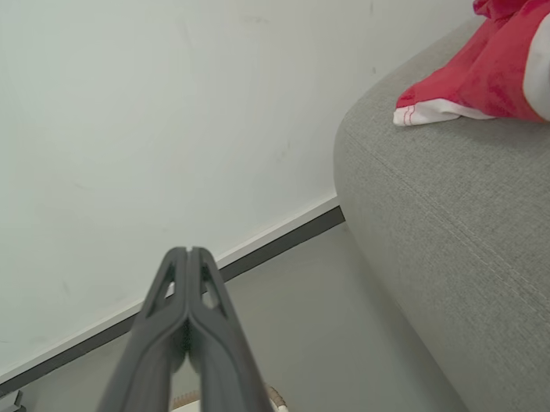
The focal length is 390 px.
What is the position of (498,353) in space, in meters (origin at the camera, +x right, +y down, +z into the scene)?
(0.131, 0.088, 0.247)

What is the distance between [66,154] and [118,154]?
96 mm

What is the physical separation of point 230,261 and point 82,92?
1.462 feet

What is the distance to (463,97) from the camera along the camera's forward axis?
0.298 m

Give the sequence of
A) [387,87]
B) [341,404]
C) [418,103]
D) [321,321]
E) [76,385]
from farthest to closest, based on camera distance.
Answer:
[76,385]
[321,321]
[341,404]
[387,87]
[418,103]

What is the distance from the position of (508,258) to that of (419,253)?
7.5 centimetres

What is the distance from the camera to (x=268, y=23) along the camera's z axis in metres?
0.626

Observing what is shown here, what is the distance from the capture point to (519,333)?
0.233 meters

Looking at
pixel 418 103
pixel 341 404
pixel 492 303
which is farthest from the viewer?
pixel 341 404

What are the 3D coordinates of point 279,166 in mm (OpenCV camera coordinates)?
(4, -75, 752)

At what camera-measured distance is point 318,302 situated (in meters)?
0.714

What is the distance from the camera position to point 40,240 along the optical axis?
0.713 metres

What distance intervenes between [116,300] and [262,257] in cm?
35.9

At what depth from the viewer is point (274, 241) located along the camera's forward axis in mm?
826

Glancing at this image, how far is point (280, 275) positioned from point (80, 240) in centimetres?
42.6

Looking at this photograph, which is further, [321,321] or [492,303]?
[321,321]

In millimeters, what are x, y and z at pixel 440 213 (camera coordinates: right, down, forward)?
(116, 6, 303)

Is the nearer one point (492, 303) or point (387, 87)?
point (492, 303)

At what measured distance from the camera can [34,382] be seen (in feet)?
2.899

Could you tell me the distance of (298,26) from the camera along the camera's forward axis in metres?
0.639

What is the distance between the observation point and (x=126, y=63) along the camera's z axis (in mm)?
601

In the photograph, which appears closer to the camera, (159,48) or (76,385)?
(159,48)

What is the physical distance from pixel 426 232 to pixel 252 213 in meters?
0.504
